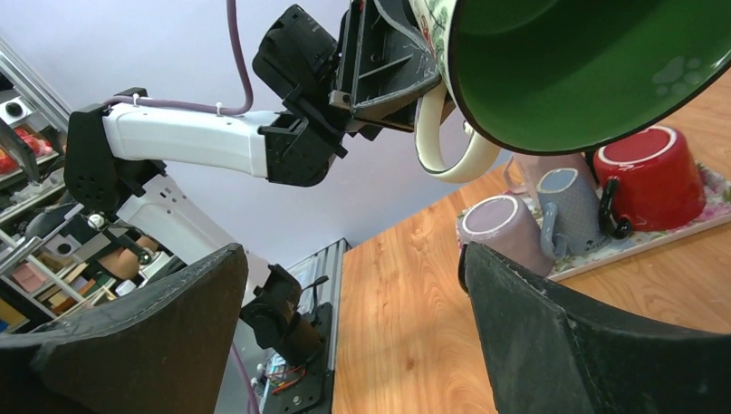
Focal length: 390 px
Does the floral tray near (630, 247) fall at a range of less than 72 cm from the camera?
Yes
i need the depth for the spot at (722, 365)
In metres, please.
It's roughly 0.048 m from the lens.
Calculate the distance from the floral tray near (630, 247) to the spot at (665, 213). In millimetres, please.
Estimated: 50 mm.
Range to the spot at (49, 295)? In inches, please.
That's 142.5 in.
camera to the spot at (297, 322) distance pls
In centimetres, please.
Somewhere near 56.3 cm.
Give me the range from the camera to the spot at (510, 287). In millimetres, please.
Close to 105 mm.
